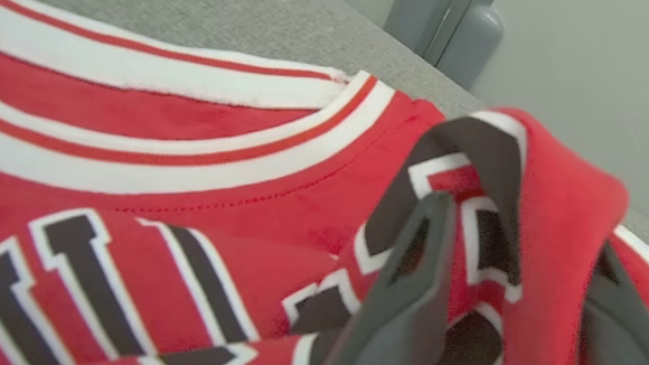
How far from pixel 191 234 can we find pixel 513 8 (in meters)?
0.40

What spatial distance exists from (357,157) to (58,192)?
8.9 centimetres

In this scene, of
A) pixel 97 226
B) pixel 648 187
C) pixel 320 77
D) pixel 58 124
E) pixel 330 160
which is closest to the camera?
pixel 97 226

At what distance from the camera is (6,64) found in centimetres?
18.9

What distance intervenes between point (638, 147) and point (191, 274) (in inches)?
17.95

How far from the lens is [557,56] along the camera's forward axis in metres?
0.46

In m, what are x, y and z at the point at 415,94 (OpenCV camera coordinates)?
(0.041, -0.040, 0.248)

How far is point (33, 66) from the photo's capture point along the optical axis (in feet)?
0.63

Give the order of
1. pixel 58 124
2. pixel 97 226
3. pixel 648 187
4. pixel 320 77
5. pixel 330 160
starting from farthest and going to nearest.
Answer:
pixel 648 187 → pixel 320 77 → pixel 330 160 → pixel 58 124 → pixel 97 226

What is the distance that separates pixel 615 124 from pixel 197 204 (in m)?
0.42

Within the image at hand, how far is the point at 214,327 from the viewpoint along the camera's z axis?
14.7 centimetres

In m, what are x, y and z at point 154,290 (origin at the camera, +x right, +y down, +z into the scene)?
(-0.038, 0.025, 0.146)

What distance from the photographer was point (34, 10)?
20.3cm

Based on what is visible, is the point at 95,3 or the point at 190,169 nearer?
the point at 190,169

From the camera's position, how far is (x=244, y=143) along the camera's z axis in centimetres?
19.7

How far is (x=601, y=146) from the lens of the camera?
1.607 ft

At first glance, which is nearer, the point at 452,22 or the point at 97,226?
the point at 97,226

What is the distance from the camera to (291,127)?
20.8 centimetres

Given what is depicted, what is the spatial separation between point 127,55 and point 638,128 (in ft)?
1.42

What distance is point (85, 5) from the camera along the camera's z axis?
0.704 ft

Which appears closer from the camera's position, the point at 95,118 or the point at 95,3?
the point at 95,118

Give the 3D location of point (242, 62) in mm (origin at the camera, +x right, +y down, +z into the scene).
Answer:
(-29, -45, 221)

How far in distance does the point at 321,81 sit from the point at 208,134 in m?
0.06
